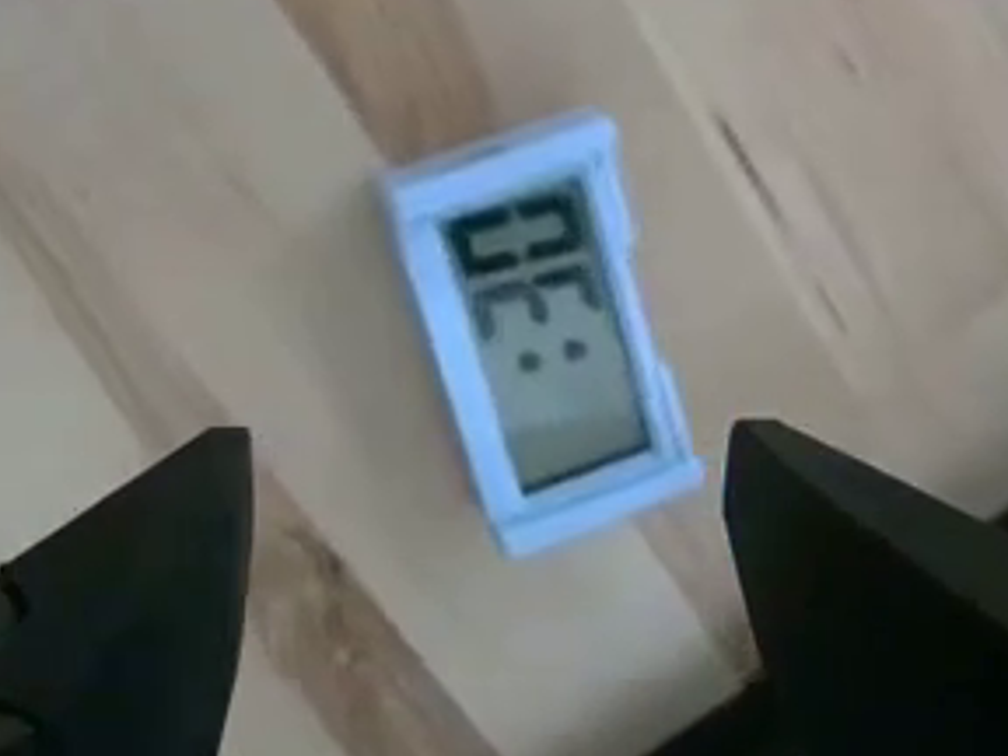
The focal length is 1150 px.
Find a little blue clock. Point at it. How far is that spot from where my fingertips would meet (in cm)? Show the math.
Where the fingertips would meet: at (520, 496), depth ≈ 10.9 cm
Little blue clock: at (509, 211), depth ≈ 16.9 cm
Forward = object depth − fingertip depth = 16.9 − 10.9 = 6.0 cm
Right of the fingertips ≈ 0.4 cm
Down from the fingertips ≈ -3.2 cm
Straight-line distance = √(forward² + right² + down²) = √(6.0² + 0.4² + (-3.2)²) = 6.8 cm
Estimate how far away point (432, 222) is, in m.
0.167
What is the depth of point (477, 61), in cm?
17.7
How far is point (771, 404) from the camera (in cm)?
19.9
